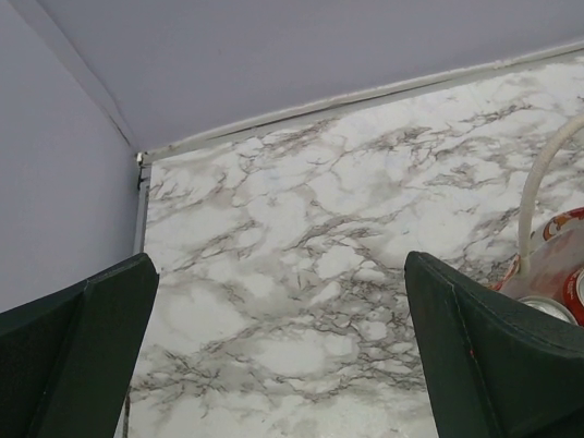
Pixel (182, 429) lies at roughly 46.3 cm from the camera.
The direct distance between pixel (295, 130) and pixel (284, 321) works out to 30.8 cm.
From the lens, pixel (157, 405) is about 48.4 cm away.
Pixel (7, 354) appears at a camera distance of 7.5 cm.
